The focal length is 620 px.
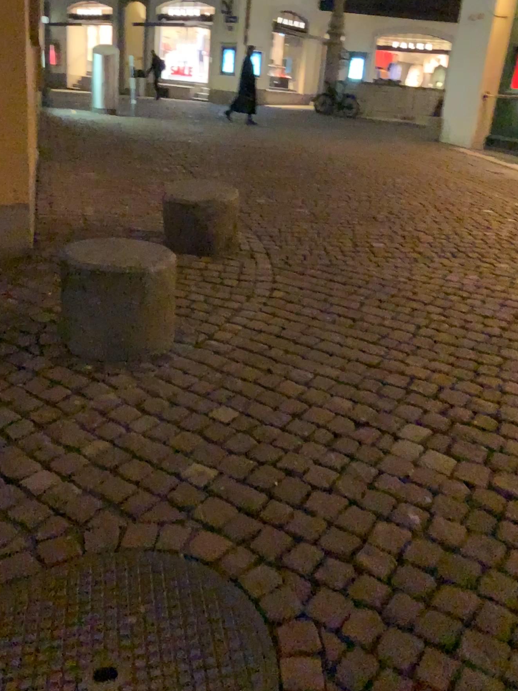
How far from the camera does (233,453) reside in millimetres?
2121

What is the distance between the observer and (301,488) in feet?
6.40

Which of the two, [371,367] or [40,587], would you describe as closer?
[40,587]

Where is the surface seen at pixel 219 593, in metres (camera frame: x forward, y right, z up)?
(1.56, -0.10, -0.62)

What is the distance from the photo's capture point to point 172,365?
270cm

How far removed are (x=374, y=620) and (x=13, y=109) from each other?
10.2 feet

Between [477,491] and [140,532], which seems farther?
[477,491]

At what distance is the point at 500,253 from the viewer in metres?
4.45

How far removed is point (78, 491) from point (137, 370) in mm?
802

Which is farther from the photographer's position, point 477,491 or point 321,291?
point 321,291

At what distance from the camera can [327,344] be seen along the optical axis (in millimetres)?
2944

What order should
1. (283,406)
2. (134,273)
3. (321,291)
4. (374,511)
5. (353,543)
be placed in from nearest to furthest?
(353,543), (374,511), (283,406), (134,273), (321,291)

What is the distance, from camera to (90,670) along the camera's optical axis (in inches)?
53.5

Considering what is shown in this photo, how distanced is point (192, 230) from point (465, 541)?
8.66ft

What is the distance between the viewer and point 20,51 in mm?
3213

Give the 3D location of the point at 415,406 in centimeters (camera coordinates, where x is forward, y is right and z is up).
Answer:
(244, 61, -24)

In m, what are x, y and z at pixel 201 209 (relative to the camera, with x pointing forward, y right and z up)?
(3.94, -0.37, 0.87)

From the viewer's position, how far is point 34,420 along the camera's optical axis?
7.46 ft

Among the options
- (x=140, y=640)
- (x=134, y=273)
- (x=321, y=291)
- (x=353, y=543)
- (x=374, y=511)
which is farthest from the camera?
(x=321, y=291)

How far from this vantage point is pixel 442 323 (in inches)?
126

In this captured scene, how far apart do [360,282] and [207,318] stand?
3.56ft

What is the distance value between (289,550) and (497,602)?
536mm

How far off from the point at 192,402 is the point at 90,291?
65 centimetres
